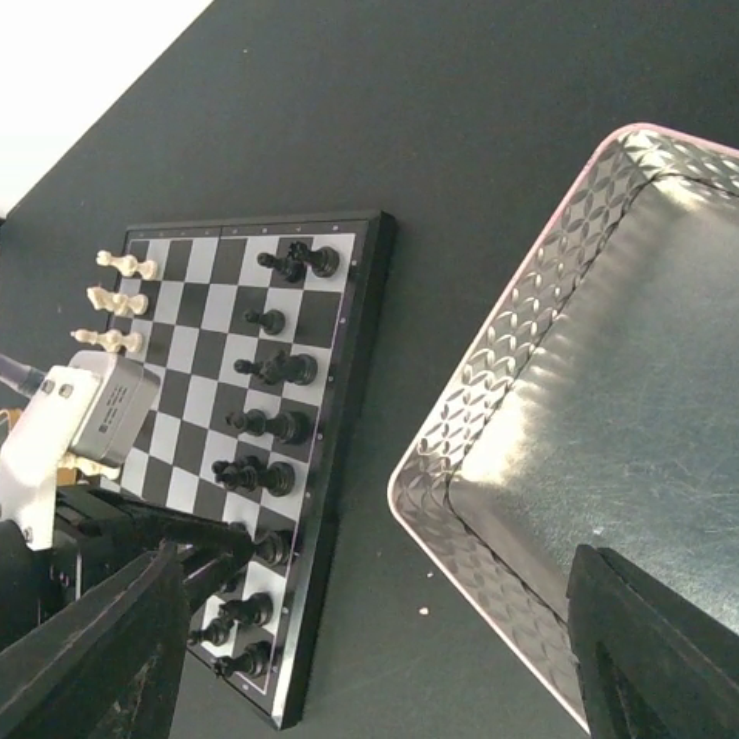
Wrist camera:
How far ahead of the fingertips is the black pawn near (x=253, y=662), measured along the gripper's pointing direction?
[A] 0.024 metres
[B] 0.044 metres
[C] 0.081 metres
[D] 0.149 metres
[D]
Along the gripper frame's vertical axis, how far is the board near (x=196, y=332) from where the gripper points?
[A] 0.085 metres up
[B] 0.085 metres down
[B]
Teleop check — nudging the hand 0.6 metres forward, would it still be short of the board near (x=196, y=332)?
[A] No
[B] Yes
[A]
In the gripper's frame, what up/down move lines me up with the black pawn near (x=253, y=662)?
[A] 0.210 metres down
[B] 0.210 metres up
[A]
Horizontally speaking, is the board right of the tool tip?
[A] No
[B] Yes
[A]
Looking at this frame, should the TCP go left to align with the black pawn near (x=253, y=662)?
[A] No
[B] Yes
[B]
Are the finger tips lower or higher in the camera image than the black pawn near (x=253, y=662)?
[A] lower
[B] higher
[B]
